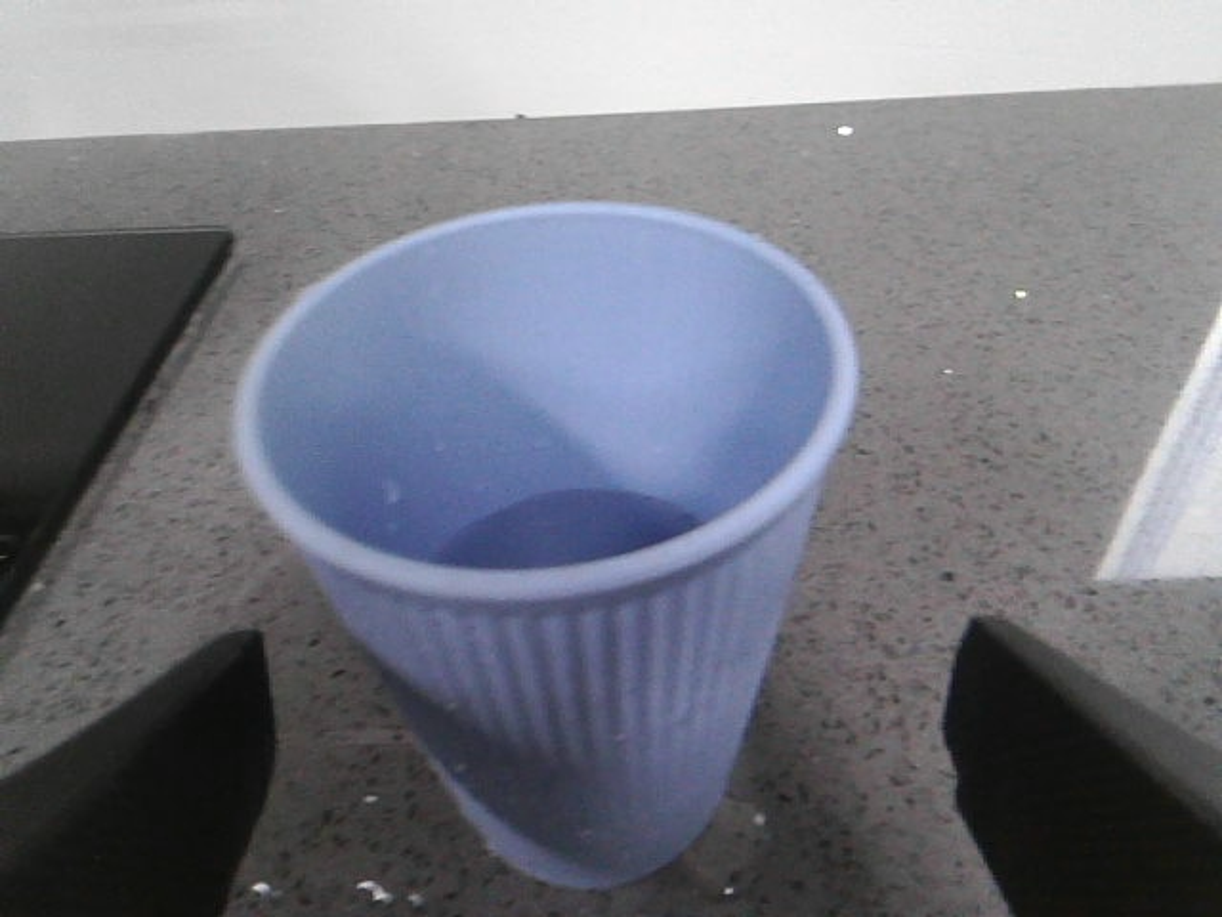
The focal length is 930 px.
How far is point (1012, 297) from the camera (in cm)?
32.0
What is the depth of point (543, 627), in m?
0.10
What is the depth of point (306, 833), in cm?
19.0
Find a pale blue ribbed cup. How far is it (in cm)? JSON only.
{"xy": [541, 434], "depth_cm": 17.2}
